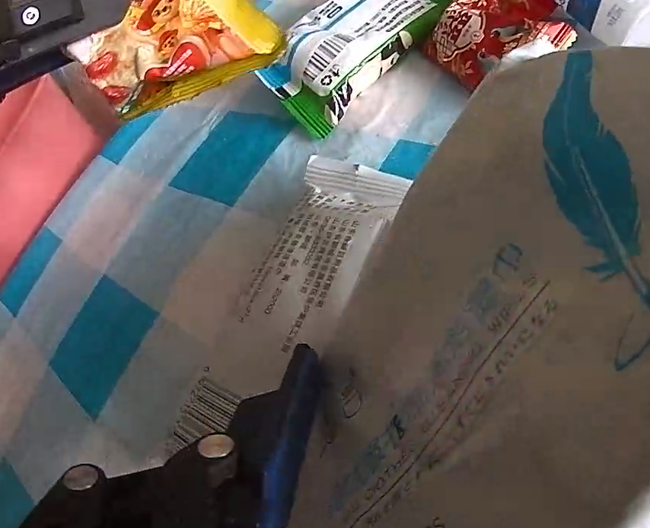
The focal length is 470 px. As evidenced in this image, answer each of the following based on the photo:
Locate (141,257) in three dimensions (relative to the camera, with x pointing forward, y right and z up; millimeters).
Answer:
(215, -90, 2)

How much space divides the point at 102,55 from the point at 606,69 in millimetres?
144

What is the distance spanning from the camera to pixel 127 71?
13.5 cm

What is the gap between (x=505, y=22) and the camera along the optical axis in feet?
0.565

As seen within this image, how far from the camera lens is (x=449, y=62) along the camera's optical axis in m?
0.195

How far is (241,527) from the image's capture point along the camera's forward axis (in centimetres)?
6.6

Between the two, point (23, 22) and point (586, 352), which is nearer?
point (586, 352)

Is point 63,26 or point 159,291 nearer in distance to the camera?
point 63,26

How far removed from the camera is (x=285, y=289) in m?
0.155

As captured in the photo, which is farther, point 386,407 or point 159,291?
point 159,291

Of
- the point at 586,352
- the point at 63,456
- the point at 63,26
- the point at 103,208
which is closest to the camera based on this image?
the point at 586,352

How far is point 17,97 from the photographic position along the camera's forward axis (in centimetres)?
26.6

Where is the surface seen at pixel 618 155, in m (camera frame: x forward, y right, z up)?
(0.062, 0.046, 0.017)

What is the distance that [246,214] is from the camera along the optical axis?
0.668 feet

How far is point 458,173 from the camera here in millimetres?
94

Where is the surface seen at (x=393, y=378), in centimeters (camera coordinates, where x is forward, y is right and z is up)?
(9.2, 1.4, -2.3)

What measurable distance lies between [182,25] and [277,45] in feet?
0.108

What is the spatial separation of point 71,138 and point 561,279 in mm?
348

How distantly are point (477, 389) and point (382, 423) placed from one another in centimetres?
2.5

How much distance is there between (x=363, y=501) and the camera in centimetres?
8.5

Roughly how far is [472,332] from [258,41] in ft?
0.367

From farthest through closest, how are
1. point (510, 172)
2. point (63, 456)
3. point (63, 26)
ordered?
point (63, 456)
point (63, 26)
point (510, 172)

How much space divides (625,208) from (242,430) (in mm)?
80
